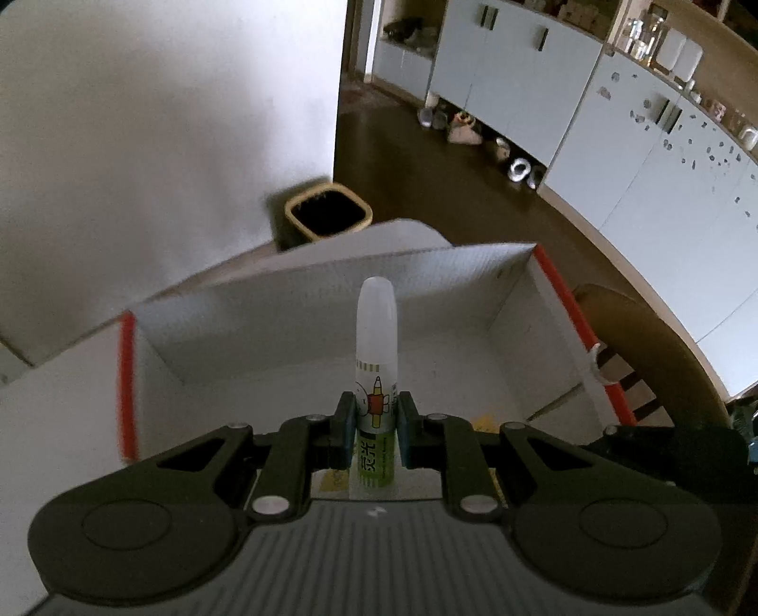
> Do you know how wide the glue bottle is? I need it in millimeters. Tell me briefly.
Somewhere near 15 millimeters.
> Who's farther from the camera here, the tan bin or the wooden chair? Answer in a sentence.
The tan bin is deeper.
